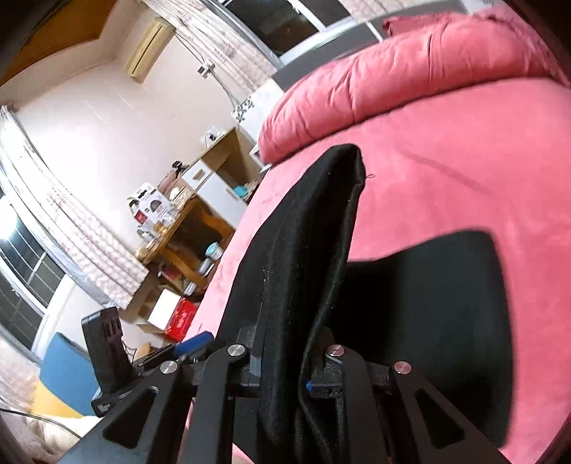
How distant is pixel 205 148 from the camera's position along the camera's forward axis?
2175 millimetres

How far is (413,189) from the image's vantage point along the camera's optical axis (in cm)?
26.5

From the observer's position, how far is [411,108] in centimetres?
42.6

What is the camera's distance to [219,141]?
6.272 ft

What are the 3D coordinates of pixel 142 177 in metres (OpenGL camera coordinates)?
(-1.276, 0.642, -1.604)

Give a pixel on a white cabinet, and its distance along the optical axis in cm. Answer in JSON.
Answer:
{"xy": [220, 197], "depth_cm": 166.4}

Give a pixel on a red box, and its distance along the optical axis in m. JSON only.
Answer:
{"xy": [180, 319], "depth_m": 1.173}

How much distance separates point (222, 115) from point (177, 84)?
0.694m

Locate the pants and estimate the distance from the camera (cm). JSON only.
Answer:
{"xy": [303, 257], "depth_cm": 9.5}

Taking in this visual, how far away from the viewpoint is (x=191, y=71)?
61.06 inches

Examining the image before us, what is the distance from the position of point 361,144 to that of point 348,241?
0.458 meters

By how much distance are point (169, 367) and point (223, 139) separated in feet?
7.540

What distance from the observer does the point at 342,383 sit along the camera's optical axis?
0.211ft

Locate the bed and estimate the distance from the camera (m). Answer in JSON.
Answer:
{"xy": [464, 186], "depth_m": 0.202}

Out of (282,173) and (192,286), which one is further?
(192,286)

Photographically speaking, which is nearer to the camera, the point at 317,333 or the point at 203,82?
the point at 317,333

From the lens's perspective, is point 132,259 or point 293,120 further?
point 132,259

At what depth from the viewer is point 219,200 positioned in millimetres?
1652

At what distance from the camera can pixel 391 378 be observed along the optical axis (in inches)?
2.56

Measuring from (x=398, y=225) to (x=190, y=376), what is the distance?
0.268 m

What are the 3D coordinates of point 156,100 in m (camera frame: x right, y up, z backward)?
(-1.448, 1.695, -1.751)
